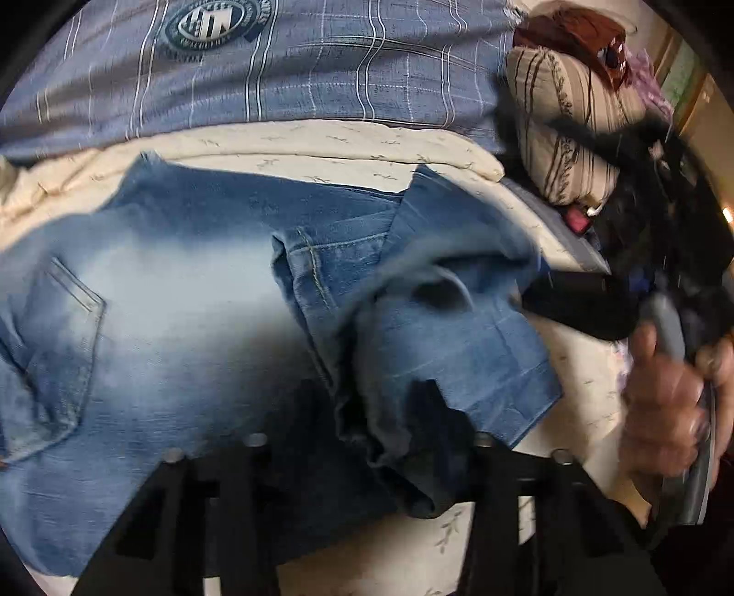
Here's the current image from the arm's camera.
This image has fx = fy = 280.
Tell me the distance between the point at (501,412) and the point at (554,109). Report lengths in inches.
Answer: Approximately 19.0 inches.
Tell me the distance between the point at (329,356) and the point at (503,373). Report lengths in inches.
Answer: Approximately 3.7 inches.
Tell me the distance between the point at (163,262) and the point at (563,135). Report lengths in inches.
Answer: Approximately 21.8 inches.
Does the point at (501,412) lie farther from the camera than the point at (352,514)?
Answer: Yes
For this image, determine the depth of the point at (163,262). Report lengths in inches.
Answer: I'd say 4.9 inches.
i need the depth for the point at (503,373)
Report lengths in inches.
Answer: 5.5 inches or so.
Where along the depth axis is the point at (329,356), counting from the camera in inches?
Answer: Looks like 5.0 inches.
